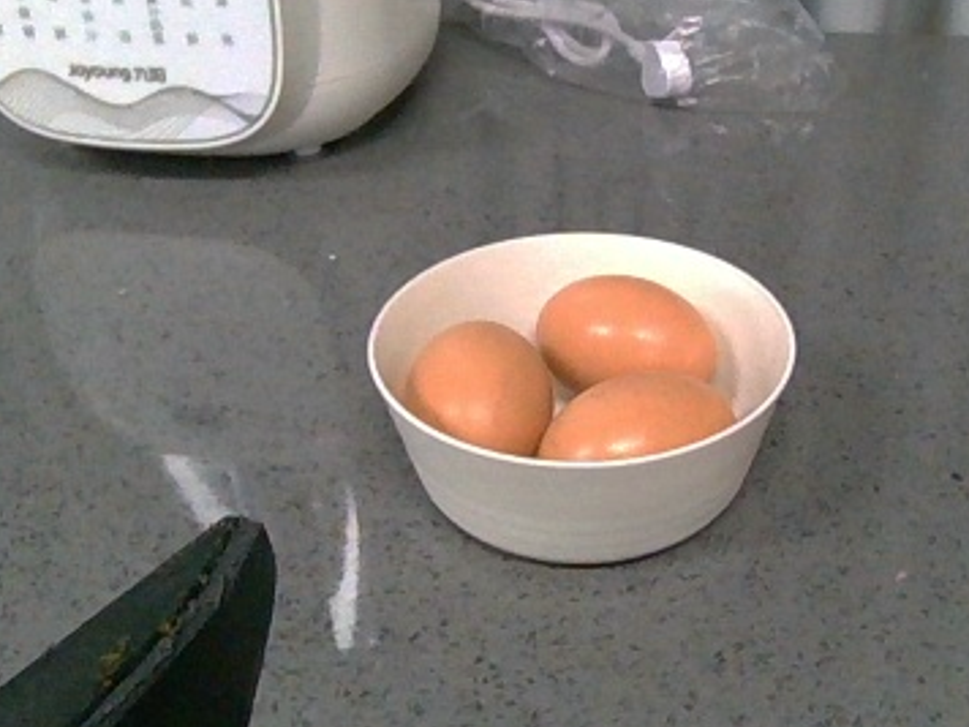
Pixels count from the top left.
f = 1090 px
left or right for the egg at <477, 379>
left

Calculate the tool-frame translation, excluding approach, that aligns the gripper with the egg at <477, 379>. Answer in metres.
left by 0.043, down by 0.095

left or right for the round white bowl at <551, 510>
left

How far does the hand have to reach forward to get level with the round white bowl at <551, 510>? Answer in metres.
0.133

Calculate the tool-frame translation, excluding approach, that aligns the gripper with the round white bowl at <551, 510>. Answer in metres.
left by 0.022, down by 0.110

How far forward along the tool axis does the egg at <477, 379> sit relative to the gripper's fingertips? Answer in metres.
0.168

